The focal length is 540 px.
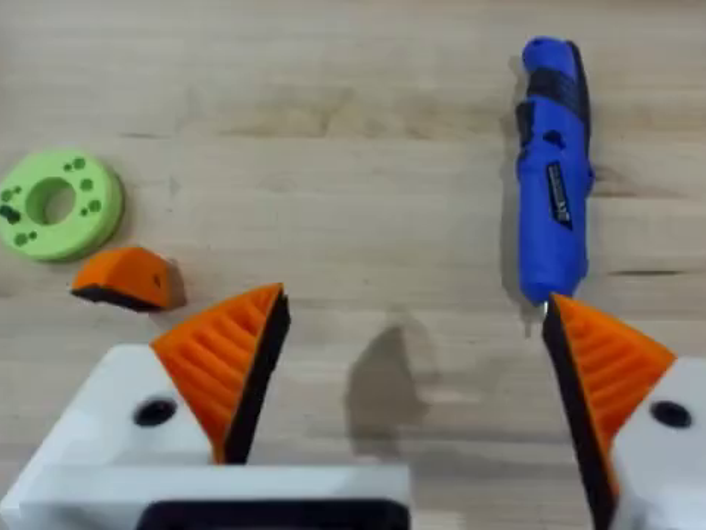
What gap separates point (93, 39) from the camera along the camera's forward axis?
47.6 centimetres

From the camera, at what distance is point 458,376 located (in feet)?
1.242

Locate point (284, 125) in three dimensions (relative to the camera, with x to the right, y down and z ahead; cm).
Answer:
(-5.4, -11.2, 43.8)

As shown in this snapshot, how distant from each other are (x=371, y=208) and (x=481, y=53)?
16.2cm

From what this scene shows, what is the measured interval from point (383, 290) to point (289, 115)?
16.4cm

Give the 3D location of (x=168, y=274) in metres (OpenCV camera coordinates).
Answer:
(-0.137, 0.007, 0.417)

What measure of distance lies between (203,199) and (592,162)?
0.304 m

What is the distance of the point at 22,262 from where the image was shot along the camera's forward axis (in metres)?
0.434

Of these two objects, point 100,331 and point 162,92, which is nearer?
point 100,331

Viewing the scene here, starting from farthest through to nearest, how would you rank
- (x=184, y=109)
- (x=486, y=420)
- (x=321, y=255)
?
1. (x=184, y=109)
2. (x=321, y=255)
3. (x=486, y=420)

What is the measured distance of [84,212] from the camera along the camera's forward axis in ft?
1.376

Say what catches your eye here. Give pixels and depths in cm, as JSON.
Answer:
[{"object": "blue screwdriver", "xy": [550, 175], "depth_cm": 36.0}]

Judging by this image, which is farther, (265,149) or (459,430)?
(265,149)

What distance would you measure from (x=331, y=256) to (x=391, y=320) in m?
0.066

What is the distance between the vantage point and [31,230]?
0.418 meters

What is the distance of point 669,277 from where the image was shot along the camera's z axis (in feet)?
1.237

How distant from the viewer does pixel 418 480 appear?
0.366 meters

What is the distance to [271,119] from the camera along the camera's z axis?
441 millimetres
